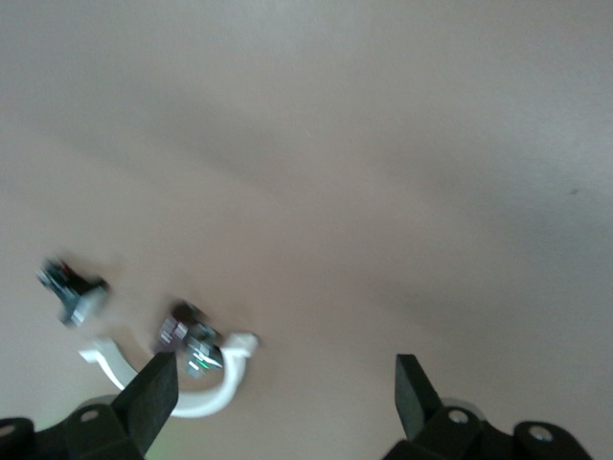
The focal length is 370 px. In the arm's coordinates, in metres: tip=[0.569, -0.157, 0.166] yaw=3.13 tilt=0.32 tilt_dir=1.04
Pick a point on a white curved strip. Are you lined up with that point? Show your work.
White curved strip: pixel (194, 404)
Going straight down, the gripper lands at: (328, 235)
Error right in the picture ≈ -0.149 m
Error up in the picture ≈ -0.204 m
Picture right, in the arm's axes = (cos(yaw), sin(yaw)) = (cos(3.13), sin(3.13)) = (-1.000, 0.012)
Picture up, in the arm's axes = (-sin(yaw), cos(yaw)) = (-0.012, -1.000)
Move = error right * picture right + error up * picture up = -0.149 * (-1.000, 0.012) + (-0.204) * (-0.012, -1.000) = (0.151, 0.202) m
New position = tip + move = (0.569, -0.157) + (0.151, 0.202) = (0.720, 0.045) m
Length of the move = sqrt(0.151^2 + 0.202^2) = 0.252 m
Lined up (within 0.02 m)? 0.252 >= 0.02, so no
